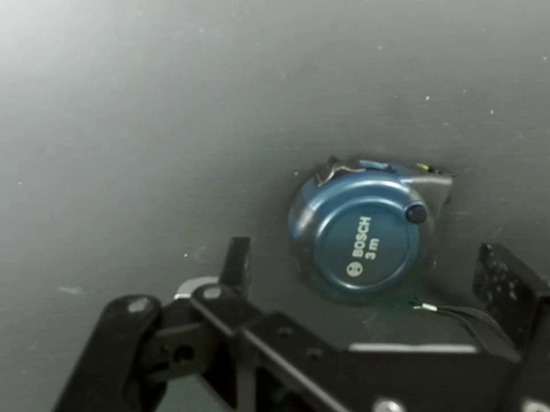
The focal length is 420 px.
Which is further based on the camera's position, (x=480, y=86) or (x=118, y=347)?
(x=480, y=86)

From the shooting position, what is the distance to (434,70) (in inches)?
6.96

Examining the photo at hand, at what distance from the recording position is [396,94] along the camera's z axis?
181mm

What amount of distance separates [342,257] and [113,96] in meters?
0.12

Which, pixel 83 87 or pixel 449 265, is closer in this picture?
pixel 83 87

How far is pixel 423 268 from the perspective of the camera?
175mm

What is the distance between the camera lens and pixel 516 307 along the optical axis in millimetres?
131

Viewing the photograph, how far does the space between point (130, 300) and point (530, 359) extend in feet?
0.30

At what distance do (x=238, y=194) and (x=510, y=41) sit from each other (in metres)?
0.13

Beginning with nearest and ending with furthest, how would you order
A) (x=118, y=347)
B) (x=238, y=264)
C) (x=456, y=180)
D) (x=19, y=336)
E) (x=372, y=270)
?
1. (x=118, y=347)
2. (x=238, y=264)
3. (x=372, y=270)
4. (x=456, y=180)
5. (x=19, y=336)

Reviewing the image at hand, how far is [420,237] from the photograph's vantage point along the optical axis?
0.17 metres

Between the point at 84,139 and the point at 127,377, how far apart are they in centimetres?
13.7

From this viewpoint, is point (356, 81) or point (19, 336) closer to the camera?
point (356, 81)

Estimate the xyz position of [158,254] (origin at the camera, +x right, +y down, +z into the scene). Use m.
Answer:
(-0.058, 0.024, 0.210)

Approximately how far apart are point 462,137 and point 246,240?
109mm

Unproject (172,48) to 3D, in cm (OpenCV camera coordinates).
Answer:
(-4.3, -6.6, 17.7)

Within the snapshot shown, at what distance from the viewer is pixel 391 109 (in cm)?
18.3

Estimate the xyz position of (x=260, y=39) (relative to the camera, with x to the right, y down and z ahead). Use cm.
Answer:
(-0.6, -6.9, 17.5)

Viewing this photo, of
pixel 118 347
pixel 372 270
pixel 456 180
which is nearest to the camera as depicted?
pixel 118 347

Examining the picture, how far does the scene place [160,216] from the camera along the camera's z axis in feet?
0.67

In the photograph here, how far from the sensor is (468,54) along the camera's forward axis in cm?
17.4

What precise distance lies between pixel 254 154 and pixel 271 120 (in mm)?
17

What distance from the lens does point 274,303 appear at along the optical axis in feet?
0.72
